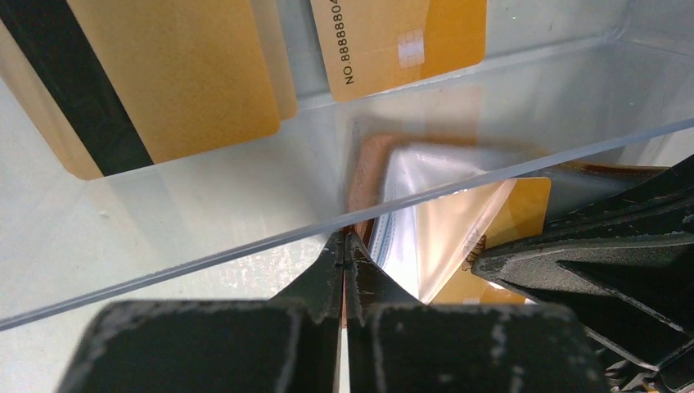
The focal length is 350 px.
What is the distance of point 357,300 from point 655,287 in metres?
0.132

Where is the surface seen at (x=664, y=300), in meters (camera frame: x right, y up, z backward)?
(0.124, -0.040, -0.137)

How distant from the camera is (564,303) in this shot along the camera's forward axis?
0.156m

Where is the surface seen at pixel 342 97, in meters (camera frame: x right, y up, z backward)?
(-0.002, 0.032, -0.112)

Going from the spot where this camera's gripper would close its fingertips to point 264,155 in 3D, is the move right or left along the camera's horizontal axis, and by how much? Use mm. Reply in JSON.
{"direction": "left", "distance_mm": 27}

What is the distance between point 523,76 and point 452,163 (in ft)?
0.137

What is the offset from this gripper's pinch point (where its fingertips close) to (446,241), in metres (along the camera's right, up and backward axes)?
(0.045, -0.001, -0.008)

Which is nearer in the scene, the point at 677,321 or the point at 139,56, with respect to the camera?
the point at 139,56

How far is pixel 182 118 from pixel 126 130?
0.044 ft

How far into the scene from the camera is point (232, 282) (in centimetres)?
14.7

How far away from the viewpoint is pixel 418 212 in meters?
0.147

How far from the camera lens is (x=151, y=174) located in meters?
0.112

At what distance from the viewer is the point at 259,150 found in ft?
0.388

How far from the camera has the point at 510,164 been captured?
146 mm

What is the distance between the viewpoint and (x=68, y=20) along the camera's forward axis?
0.071 metres

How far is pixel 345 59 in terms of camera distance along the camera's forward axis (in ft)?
0.346

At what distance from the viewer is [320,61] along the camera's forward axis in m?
0.108

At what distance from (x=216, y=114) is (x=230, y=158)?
0.030 meters

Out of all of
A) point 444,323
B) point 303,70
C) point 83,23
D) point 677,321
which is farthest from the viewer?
point 677,321

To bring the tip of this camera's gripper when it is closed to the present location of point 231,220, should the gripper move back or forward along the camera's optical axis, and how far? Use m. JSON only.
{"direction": "back", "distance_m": 0.019}

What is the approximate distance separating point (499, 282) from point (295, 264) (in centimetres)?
9.5

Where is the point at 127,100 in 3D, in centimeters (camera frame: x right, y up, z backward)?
(-5.2, 2.3, -8.2)

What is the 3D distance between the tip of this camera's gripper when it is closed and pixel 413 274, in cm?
3.9

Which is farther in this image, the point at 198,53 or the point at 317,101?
the point at 317,101

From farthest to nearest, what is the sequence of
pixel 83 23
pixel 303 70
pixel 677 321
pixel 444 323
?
1. pixel 677 321
2. pixel 303 70
3. pixel 83 23
4. pixel 444 323

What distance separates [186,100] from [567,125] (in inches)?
5.96

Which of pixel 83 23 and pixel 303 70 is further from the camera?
pixel 303 70
